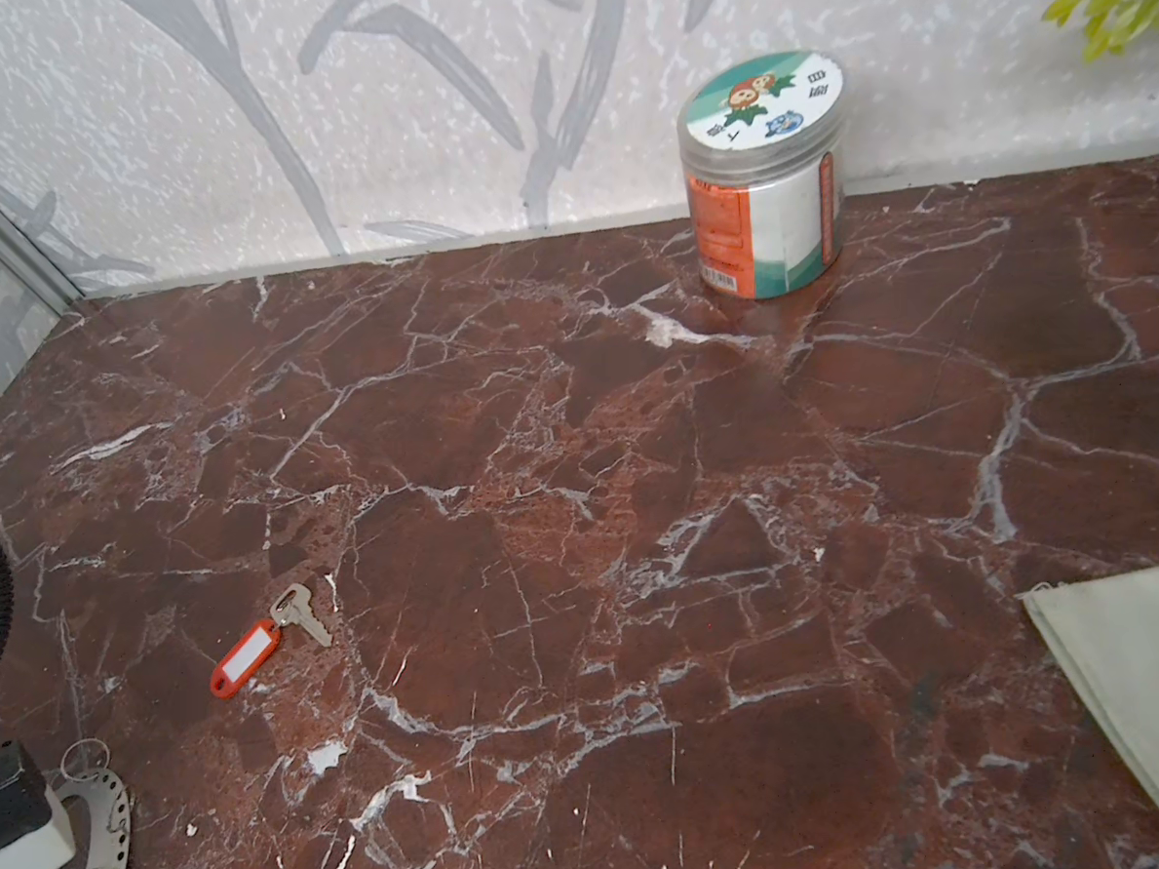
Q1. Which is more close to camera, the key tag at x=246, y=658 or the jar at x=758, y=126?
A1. the jar

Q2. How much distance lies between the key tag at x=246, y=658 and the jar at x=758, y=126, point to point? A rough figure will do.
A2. 38 cm

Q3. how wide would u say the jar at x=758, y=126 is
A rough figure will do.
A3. 8 cm

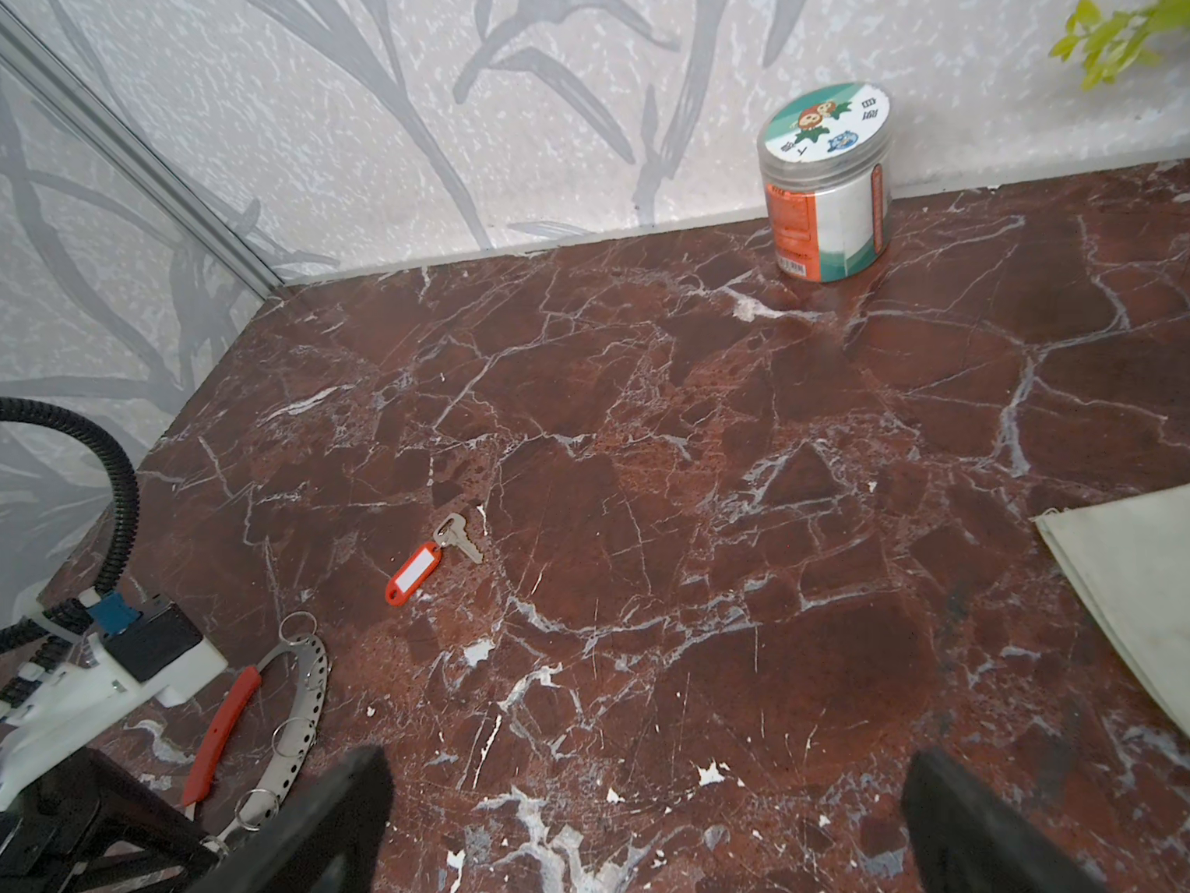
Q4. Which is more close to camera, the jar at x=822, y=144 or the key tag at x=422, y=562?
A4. the jar

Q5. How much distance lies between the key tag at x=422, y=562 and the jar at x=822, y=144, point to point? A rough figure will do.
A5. 37 cm

